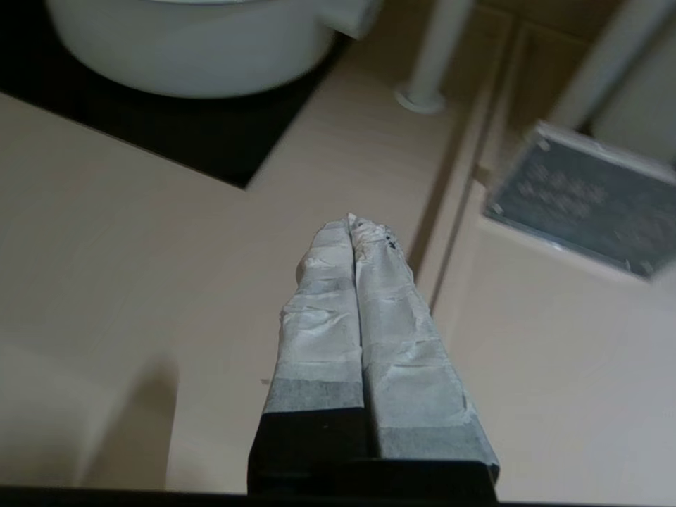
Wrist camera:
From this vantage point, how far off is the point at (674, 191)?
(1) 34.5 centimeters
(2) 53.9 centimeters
1
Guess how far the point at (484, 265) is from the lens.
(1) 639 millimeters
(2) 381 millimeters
2
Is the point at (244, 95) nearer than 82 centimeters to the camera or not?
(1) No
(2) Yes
2
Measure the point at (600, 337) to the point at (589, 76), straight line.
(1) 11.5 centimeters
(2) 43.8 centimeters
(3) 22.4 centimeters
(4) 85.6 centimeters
3
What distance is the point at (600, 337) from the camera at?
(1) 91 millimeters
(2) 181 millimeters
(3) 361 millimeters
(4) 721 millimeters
3
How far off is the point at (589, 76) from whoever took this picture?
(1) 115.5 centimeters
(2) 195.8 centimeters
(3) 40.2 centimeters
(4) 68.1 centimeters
3
